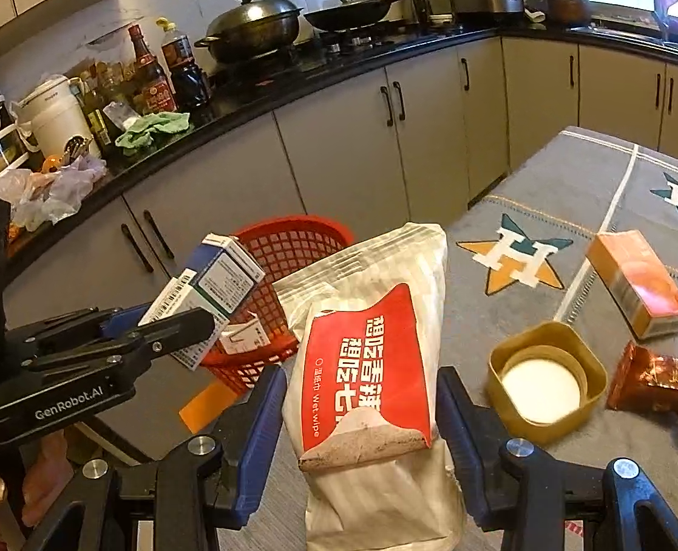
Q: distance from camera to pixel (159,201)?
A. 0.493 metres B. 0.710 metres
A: B.
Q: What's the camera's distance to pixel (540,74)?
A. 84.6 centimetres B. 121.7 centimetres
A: B.
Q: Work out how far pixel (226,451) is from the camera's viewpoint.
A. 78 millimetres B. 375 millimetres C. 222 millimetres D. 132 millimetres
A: A.
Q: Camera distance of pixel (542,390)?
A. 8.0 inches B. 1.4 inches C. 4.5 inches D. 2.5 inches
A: A.
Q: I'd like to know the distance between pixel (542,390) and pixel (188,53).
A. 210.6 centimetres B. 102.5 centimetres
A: B.
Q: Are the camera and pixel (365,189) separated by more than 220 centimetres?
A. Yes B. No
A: B.
